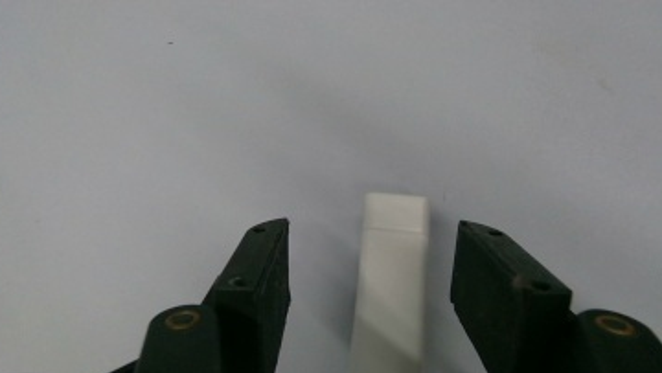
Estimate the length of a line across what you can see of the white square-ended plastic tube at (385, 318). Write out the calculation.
True span: about 1.8 cm
Endpoints: (356, 316), (422, 321)
Apparent span = sqrt((422 - 356)^2 + (321 - 316)^2) = 66 px
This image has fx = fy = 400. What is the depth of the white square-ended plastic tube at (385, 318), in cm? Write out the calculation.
Depth = focal length * true span / apparent span = 400 * 1.8 / 66 = 10.9 cm
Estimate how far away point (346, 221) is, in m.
0.14
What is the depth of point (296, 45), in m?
0.16
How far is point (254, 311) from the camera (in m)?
0.07
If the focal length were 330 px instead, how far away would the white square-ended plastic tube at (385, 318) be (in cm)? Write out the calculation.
Depth = focal length * true span / apparent span = 330 * 1.8 / 66 = 9.0 cm
